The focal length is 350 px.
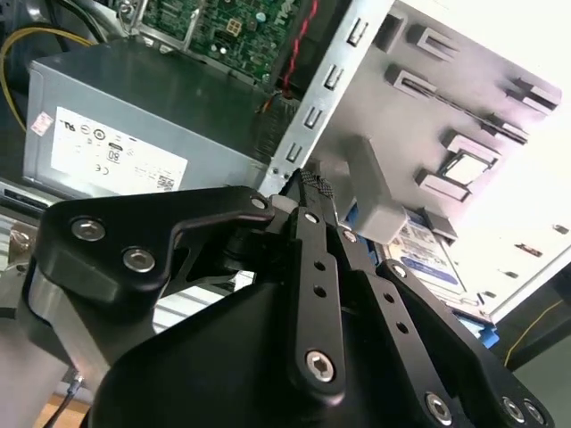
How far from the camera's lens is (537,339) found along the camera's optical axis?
5.590 feet

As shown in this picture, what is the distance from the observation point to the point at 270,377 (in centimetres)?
6.8

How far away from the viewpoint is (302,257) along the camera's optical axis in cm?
9.7

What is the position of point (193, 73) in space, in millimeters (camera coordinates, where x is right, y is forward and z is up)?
(-73, 282, 110)

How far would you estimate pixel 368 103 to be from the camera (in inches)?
13.38

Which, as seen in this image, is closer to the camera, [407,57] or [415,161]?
[407,57]

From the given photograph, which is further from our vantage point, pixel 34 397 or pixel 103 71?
pixel 34 397

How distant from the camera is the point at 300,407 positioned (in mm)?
62

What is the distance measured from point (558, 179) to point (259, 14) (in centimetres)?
35.9

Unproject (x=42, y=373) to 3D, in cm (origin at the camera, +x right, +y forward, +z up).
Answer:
(-26.1, 37.7, -17.5)

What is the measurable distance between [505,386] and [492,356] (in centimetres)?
1.1

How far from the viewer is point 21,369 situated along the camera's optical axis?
14.07 inches

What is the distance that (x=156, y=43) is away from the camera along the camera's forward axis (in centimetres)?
28.7

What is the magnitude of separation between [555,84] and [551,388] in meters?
1.932

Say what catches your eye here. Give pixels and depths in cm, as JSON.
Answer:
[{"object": "disk", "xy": [431, 259], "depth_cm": 32.0}]

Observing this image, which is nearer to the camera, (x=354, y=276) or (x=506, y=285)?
(x=354, y=276)

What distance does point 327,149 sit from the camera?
1.203ft

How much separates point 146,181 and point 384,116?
23.5cm
